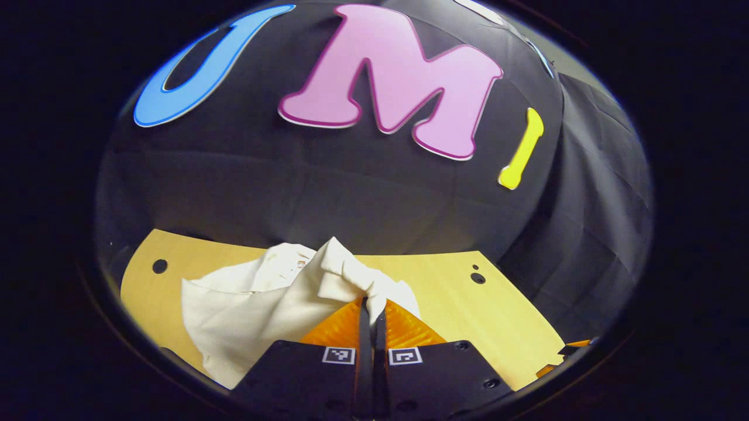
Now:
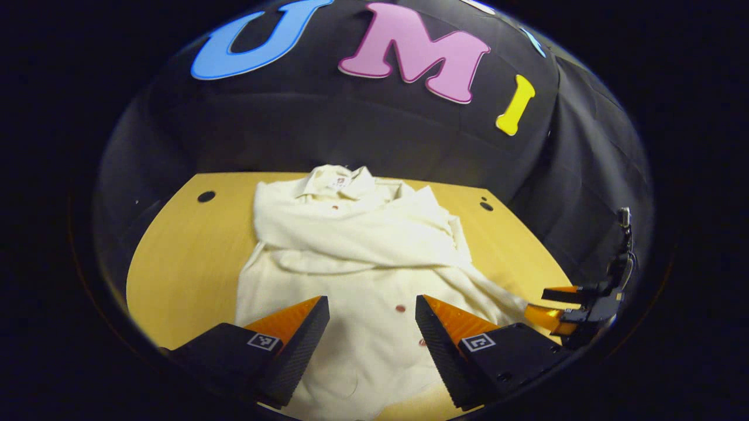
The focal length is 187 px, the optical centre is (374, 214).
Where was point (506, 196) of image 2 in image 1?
[498, 254]
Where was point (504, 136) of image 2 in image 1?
[505, 192]
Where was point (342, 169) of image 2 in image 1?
[303, 249]
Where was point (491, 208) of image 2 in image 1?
[483, 279]
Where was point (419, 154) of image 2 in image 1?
[399, 229]
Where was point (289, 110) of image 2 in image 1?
[228, 177]
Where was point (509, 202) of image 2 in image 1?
[500, 260]
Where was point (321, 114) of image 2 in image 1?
[266, 183]
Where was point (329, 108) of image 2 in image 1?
[275, 176]
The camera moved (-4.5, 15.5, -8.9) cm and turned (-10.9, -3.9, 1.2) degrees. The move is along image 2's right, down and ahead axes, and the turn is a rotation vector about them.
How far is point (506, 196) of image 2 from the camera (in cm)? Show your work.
Match in image 1: (498, 254)
Lens distortion: too large to triangulate
Estimated depth ≈ 79.4 cm
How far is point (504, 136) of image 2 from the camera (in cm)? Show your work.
Match in image 1: (505, 192)
Lens distortion: too large to triangulate
Estimated depth ≈ 50.3 cm
